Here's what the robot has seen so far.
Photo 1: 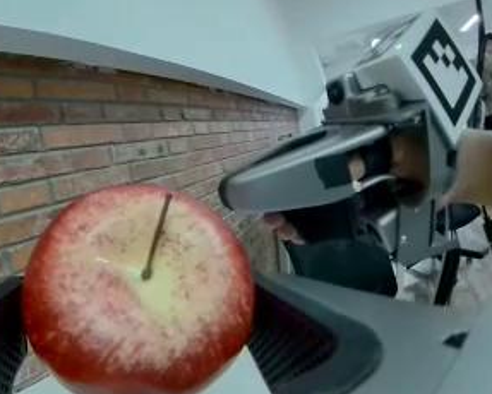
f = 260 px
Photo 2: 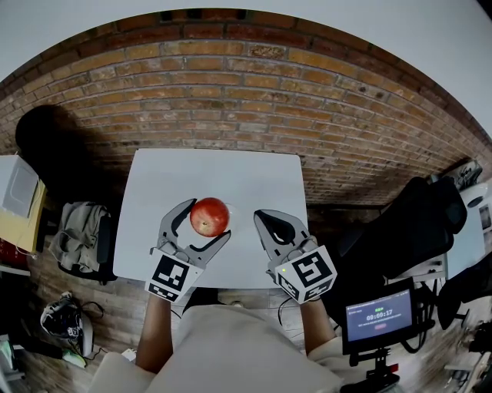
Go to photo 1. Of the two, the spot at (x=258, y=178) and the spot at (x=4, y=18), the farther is the spot at (x=4, y=18).
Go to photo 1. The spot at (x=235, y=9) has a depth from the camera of 117.9cm.
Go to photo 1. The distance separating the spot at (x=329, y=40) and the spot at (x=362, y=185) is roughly 339.3cm.
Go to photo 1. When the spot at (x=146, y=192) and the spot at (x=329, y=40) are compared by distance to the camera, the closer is the spot at (x=146, y=192).
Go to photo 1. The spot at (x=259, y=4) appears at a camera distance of 174.3cm.
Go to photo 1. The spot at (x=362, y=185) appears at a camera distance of 15.5cm.
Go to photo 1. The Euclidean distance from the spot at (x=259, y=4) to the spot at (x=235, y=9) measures 76.7cm.
